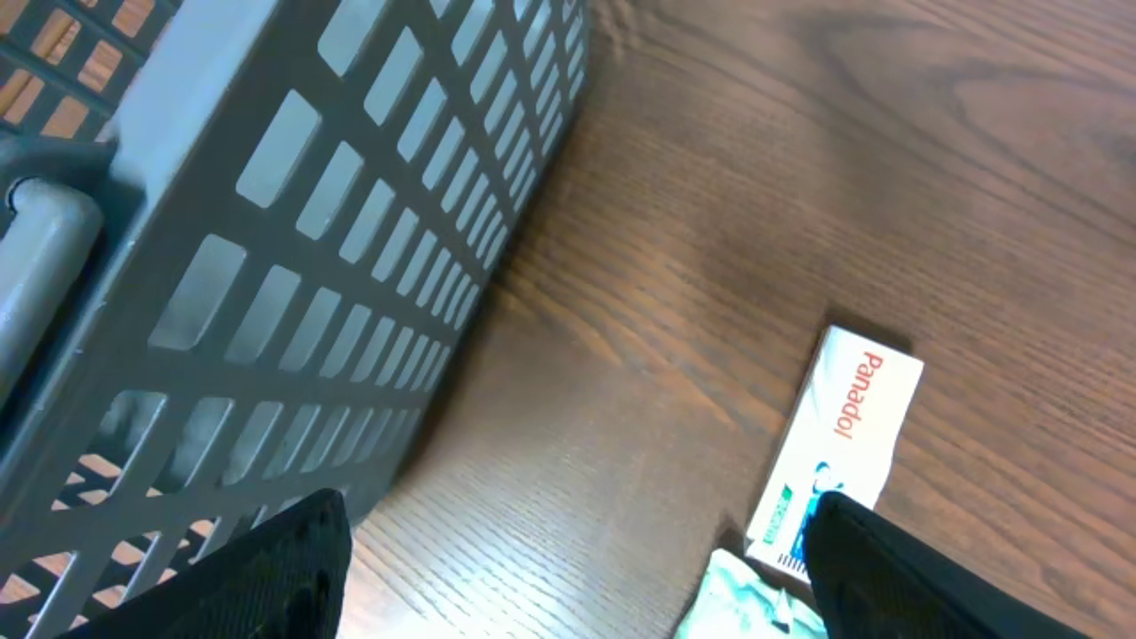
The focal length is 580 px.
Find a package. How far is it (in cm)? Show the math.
Location: (835, 458)
Opposite edges: (790, 573), (878, 345)
Size in the image = sqrt((878 - 790)**2 + (573 - 345)**2) = 244 px
True size ~ 12.6 cm
Distance from the camera = focal length * true size / size in the image = 580 * 12.6 / 244 = 30.0 cm
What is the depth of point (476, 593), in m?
0.33
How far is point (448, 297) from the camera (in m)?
0.30
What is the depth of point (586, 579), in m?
0.32
